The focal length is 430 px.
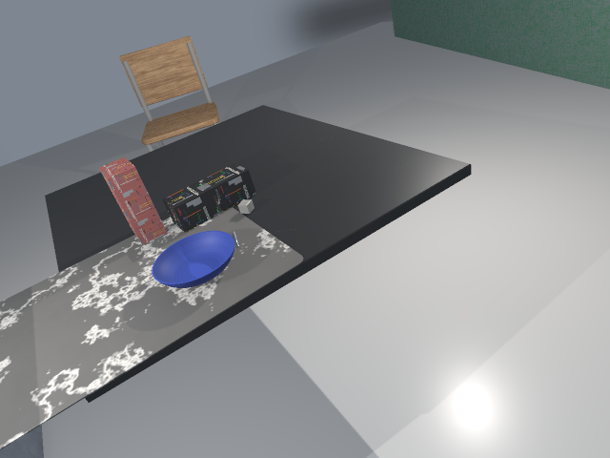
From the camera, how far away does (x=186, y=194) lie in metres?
1.002

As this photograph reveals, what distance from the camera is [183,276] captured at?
83.8 cm

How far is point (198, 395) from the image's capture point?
1389 millimetres

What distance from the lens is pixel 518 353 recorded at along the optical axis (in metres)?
1.243

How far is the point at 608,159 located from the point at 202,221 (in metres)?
1.901

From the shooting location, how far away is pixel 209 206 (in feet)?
3.302

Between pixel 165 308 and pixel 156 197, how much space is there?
1.703ft

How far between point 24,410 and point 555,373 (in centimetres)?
122.1

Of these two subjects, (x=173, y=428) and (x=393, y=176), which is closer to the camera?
(x=393, y=176)

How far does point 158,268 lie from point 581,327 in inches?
47.13

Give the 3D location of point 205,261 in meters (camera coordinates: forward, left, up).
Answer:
(0.862, 0.199, -0.066)

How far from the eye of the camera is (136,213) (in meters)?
0.957

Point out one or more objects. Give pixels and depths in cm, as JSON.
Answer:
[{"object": "bowl", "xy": [193, 260], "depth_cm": 87.7}, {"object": "box", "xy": [133, 199], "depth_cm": 94.4}]

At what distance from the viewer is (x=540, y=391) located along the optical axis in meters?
1.134

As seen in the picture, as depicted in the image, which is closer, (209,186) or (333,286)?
(209,186)

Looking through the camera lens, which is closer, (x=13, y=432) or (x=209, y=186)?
(x=13, y=432)

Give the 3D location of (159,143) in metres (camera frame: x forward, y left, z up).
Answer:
(2.728, 0.921, 0.540)

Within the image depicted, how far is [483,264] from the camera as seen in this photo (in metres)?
1.581
